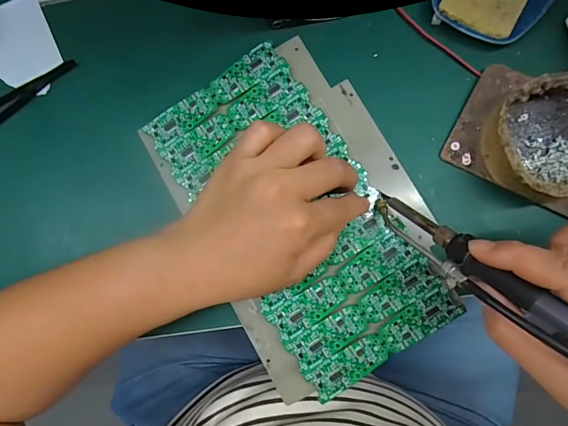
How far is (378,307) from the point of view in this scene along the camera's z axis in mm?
278

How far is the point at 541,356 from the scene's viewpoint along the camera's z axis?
19.5 cm

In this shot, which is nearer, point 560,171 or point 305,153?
point 305,153

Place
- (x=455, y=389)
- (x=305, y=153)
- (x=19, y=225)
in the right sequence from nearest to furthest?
(x=305, y=153), (x=19, y=225), (x=455, y=389)

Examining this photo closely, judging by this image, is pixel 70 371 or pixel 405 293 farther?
pixel 405 293

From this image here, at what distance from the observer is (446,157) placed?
0.953 feet

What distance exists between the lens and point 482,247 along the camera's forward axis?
21.1 cm

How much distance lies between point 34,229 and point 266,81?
0.803 ft

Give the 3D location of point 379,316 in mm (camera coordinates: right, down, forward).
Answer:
(70, 78, 278)

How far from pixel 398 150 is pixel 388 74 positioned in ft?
0.206

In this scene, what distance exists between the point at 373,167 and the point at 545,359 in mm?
160

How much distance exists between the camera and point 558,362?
0.627ft

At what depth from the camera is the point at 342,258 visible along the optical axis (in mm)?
282

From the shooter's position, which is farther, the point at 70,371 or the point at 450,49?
the point at 450,49

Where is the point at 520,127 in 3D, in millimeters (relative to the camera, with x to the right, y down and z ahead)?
(178, -65, 288)

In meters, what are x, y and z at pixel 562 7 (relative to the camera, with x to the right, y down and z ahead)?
(0.209, -0.155, 0.290)

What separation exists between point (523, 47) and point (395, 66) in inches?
3.79

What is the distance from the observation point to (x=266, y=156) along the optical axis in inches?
8.65

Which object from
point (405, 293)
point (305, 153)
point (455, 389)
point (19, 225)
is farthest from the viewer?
point (455, 389)

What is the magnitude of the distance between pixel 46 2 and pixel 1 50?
0.195 ft

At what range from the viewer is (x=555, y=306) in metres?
0.192

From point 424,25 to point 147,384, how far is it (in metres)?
0.497

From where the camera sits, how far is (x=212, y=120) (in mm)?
292
